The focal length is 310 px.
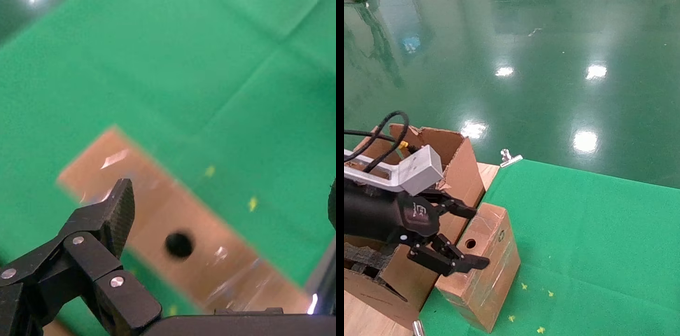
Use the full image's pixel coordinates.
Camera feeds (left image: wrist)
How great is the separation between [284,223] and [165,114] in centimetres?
25.1

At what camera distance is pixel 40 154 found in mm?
454

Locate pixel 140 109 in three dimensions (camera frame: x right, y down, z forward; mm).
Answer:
(-39, -90, 482)

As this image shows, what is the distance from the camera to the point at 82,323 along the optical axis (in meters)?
0.410

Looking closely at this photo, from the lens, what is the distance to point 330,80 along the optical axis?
520mm

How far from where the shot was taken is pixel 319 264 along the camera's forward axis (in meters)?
0.432

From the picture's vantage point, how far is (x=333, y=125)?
1.621 ft

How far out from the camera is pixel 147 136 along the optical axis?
471 millimetres

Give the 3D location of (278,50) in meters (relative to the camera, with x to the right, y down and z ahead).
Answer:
(0.201, -0.215, 0.531)

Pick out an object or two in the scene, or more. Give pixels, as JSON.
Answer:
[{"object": "cardboard box", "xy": [221, 245]}]

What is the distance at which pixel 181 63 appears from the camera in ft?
1.672

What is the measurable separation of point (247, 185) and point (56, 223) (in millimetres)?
275

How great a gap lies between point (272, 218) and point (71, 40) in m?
0.424

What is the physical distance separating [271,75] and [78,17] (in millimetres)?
338

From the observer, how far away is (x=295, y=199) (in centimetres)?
45.7
